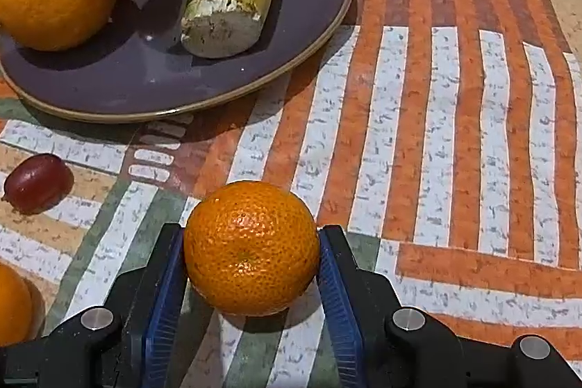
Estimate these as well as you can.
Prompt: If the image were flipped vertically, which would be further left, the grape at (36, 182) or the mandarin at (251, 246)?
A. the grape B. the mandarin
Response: A. the grape

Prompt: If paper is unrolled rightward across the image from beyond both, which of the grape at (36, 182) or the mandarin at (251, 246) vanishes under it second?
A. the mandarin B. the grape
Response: A. the mandarin

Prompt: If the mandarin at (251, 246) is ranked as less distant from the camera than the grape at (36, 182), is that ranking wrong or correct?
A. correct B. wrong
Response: A. correct

